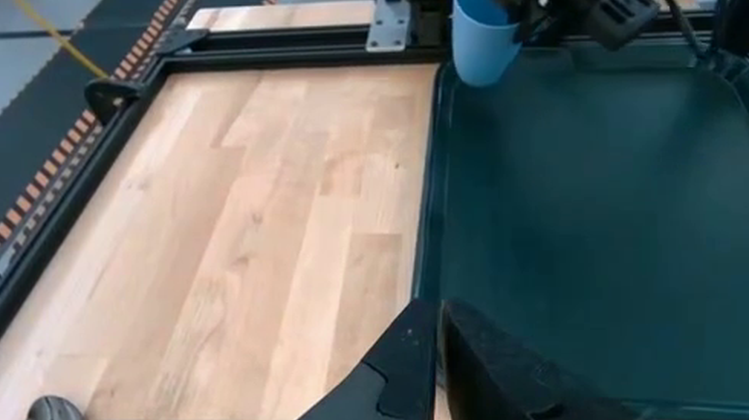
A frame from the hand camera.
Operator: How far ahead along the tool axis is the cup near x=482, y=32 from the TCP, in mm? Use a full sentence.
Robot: To be level with the cup near x=482, y=32, the gripper must still advance 407 mm.
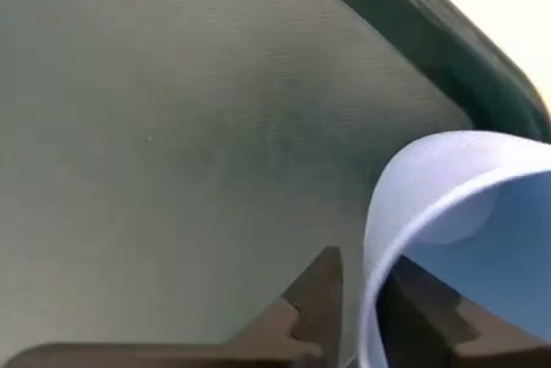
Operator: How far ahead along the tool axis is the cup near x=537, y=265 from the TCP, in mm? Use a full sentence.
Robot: To be level with the cup near x=537, y=265, the gripper must still advance 27 mm.
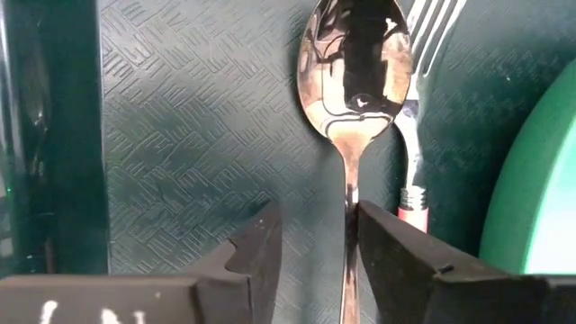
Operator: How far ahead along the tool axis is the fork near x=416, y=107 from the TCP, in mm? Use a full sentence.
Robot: To be level with the fork near x=416, y=107, the gripper must still advance 27 mm.
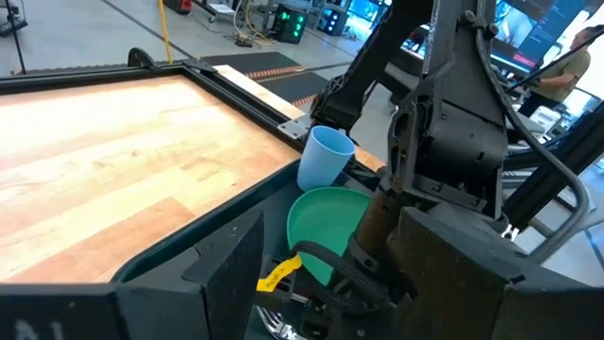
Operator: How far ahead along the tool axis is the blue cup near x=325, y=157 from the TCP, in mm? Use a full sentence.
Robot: To be level with the blue cup near x=325, y=157, the gripper must still advance 378 mm.
